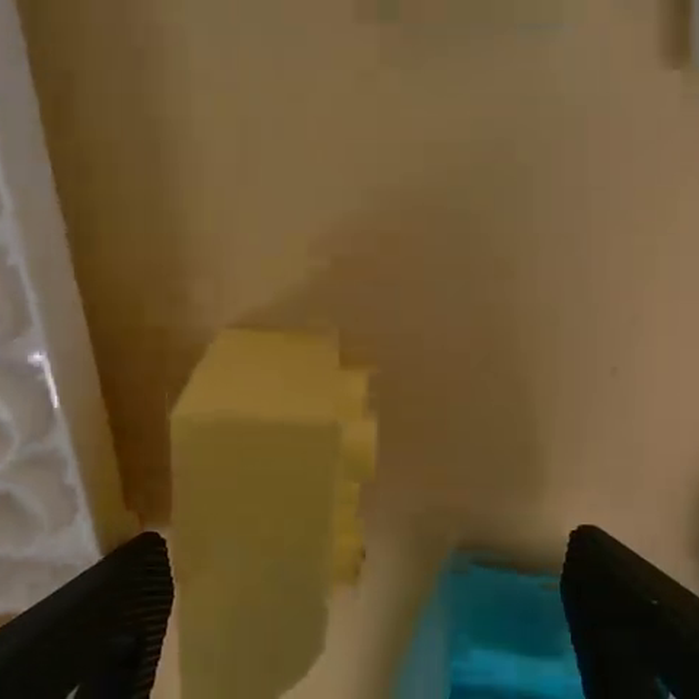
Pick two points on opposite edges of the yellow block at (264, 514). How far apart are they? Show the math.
Physical span ≈ 2.4 cm
Edge pixels: (171, 513), (357, 515)
Span in the image = √((357 - 171)² + (515 - 513)²) = 186 px
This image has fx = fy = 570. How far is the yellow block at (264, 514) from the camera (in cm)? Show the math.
Depth = focal length · physical span / span in the image = 570 · 2.4 / 186 = 7.4 cm
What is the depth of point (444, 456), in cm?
10.5
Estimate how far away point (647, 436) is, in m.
0.106
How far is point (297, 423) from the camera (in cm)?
6.9
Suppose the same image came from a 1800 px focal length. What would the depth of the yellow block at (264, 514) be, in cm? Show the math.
Depth = focal length · physical span / span in the image = 1800 · 2.4 / 186 = 23.2 cm
